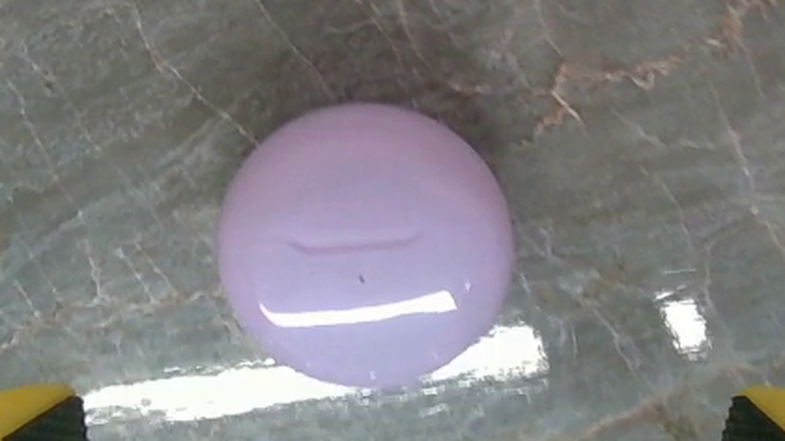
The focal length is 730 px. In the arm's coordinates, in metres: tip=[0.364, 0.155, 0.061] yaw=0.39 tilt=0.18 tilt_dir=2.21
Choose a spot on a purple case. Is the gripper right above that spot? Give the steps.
Purple case: pixel (365, 243)
Where the gripper would land: (408, 333)
Offset right in the picture: about -0.007 m
Offset up in the picture: about 0.014 m
Picture right, in the arm's axes = (cos(yaw), sin(yaw)) = (cos(0.39), sin(0.39)) = (0.925, 0.380)
Picture up, in the arm's axes = (-sin(yaw), cos(yaw)) = (-0.380, 0.925)
Move = offset right * picture right + offset up * picture up = -0.007 * (0.925, 0.380) + 0.014 * (-0.380, 0.925) = (-0.012, 0.010) m
Target = tip + move = (0.364, 0.155) + (-0.012, 0.010) = (0.352, 0.165) m
Distance to move = sqrt((-0.012)^2 + 0.010^2) = 0.016 m
Lined up (within 0.02 m)? 0.016 < 0.02, so yes
